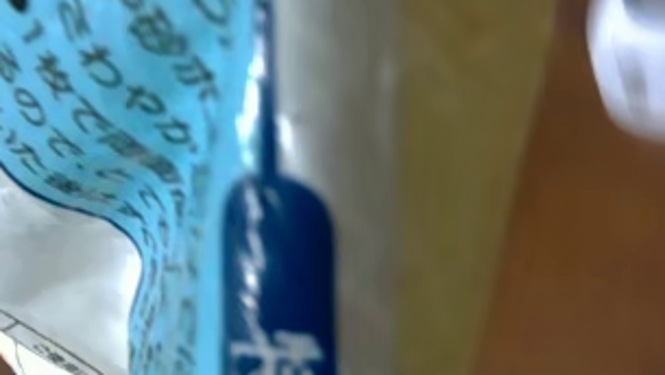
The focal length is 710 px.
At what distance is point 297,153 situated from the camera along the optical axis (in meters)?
0.06

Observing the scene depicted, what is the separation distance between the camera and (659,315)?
310 mm

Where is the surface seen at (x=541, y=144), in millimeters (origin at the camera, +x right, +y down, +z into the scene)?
(105, -21, 374)

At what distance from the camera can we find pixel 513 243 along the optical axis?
1.181 ft

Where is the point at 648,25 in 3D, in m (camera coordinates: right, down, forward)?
(0.122, -0.063, 0.293)

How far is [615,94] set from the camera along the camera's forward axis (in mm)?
329

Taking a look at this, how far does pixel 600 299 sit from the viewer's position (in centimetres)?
32.6

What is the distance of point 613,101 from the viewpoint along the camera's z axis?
13.16 inches

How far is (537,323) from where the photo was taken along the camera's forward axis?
0.34m

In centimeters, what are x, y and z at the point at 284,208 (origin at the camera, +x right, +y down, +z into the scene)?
(-0.4, 0.2, 5.7)

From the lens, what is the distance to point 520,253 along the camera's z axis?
14.03 inches

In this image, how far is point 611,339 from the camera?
317 mm
